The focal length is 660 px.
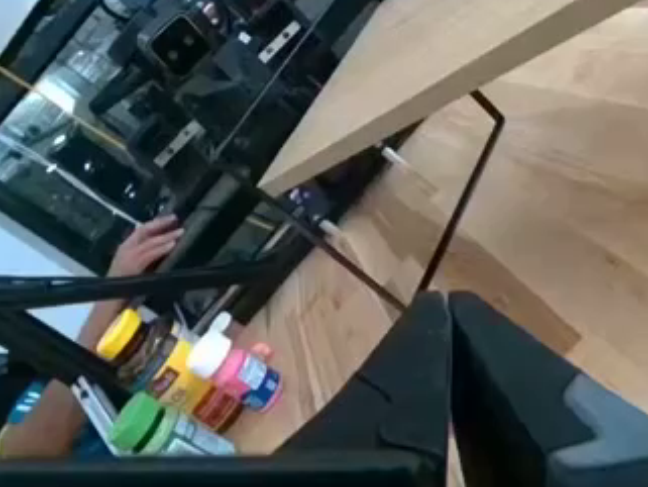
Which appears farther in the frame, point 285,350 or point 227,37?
point 285,350

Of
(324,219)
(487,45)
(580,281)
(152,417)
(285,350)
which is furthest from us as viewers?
(324,219)

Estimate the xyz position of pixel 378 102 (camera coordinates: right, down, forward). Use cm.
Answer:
(2.8, -7.1, 32.6)

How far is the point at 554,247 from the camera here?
384mm

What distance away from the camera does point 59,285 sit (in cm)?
76.8

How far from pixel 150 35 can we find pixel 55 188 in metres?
2.649

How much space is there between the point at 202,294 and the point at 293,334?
219mm

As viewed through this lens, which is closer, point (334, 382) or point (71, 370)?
point (334, 382)

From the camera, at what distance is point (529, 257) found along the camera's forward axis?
40.0 cm

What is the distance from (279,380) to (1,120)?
2.817 metres

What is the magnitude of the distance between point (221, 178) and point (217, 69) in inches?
26.91

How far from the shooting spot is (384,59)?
369 mm

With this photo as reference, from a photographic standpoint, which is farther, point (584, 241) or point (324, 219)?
point (324, 219)

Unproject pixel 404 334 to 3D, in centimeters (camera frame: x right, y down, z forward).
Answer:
(1.1, 1.2, 8.7)

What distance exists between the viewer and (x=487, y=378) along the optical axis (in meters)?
0.077

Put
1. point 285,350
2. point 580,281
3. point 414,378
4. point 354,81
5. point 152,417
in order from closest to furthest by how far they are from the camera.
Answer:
point 414,378, point 580,281, point 354,81, point 152,417, point 285,350

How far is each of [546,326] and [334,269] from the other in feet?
1.113

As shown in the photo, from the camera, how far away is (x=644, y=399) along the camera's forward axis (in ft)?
0.880

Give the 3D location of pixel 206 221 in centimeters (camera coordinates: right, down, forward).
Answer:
(-19.6, -3.9, 115.5)

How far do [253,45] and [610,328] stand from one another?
40.8cm

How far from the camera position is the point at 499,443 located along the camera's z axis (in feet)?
0.241

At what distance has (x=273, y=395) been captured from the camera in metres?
0.592

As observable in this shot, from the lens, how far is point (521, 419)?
6.5 cm
